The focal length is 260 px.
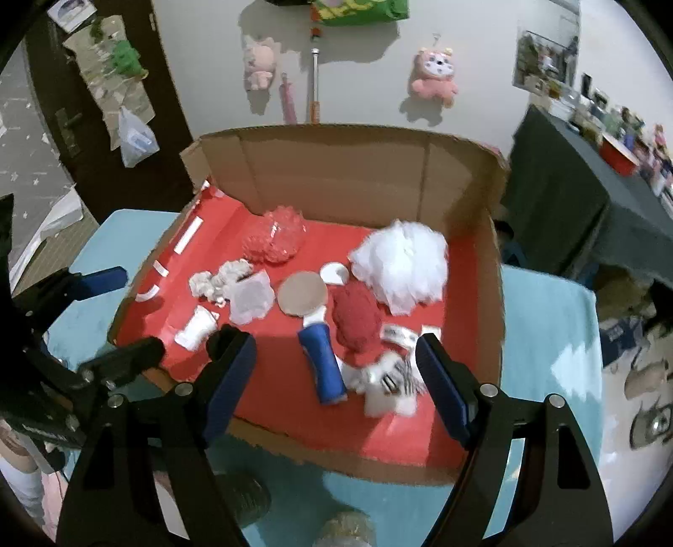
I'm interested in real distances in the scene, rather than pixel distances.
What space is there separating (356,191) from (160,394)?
31.6 cm

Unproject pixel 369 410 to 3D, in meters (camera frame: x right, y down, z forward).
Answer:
(0.028, 0.116, 0.188)

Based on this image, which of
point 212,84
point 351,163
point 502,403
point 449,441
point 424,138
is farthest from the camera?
point 212,84

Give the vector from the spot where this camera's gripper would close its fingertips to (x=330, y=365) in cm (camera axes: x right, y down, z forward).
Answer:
(-0.4, 4.4, 7.7)

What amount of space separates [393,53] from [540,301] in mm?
1007

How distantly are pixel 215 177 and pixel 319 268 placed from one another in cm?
19.4

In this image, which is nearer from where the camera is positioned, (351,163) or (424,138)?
(424,138)

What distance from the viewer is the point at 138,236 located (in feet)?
1.252

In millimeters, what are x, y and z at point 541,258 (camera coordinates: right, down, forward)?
(676, -34, 649)

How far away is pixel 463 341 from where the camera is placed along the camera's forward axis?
208mm

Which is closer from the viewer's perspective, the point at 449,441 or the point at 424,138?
the point at 449,441

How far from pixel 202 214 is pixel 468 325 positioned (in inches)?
13.29

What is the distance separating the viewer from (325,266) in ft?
0.947

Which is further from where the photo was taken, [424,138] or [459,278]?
[459,278]

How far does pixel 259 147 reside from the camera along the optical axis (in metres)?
0.265

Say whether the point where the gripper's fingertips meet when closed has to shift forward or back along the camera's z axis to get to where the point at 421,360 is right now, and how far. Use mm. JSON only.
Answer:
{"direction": "back", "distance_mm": 29}

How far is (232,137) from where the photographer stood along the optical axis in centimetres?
26.0

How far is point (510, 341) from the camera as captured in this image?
21.6 centimetres

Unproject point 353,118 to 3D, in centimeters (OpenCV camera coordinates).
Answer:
(8.7, -67.4, 103.1)

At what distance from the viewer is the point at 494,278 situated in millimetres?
181

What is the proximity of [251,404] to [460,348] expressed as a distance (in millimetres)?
193

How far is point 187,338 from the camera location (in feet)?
0.741

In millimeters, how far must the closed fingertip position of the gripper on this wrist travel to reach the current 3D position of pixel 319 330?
97

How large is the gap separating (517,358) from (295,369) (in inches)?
8.73

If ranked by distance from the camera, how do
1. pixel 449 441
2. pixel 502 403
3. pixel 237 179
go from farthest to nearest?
pixel 237 179 > pixel 449 441 > pixel 502 403

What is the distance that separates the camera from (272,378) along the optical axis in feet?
0.710

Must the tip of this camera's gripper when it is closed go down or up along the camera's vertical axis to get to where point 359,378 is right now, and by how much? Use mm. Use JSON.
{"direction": "down", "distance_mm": 53}
